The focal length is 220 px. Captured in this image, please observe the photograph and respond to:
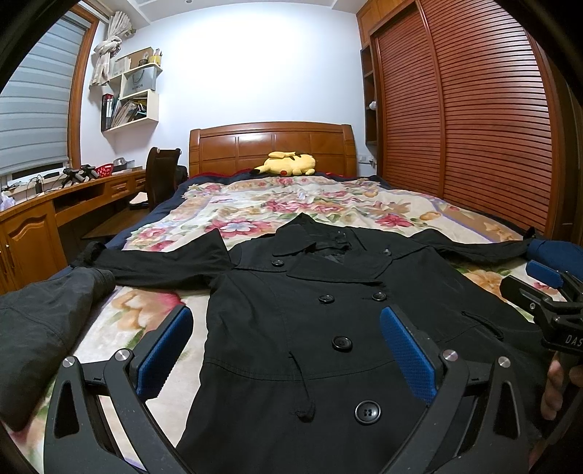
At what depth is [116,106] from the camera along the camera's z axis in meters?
1.309

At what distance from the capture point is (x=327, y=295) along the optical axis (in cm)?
33.0

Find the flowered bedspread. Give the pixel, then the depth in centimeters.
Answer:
[255, 208], 92.9 centimeters

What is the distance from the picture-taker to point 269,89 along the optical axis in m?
1.668

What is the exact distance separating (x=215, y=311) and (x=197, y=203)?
0.971m

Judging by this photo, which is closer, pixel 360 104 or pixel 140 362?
pixel 140 362

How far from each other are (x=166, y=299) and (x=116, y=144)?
7.332 ft

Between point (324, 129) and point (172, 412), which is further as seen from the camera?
point (324, 129)

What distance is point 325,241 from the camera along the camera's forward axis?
1.733 ft

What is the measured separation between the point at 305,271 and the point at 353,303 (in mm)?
120

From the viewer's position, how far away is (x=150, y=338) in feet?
0.245

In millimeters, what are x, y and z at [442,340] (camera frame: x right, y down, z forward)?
(192, 116, 205)

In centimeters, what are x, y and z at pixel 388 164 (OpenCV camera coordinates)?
(79.1, -60.7, 151.2)

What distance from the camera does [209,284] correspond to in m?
0.343

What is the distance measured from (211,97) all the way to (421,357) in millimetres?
2190

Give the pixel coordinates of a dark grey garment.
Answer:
(44, 321)

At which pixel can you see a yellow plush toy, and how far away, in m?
(288, 164), 1.614 m

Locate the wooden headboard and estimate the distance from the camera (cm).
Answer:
(273,142), 175.1 cm

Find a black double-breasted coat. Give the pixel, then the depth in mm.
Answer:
[292,310], 298 mm

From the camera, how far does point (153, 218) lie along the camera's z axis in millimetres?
867

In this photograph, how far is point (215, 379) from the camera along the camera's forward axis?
0.565 feet

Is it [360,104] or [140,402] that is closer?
[140,402]
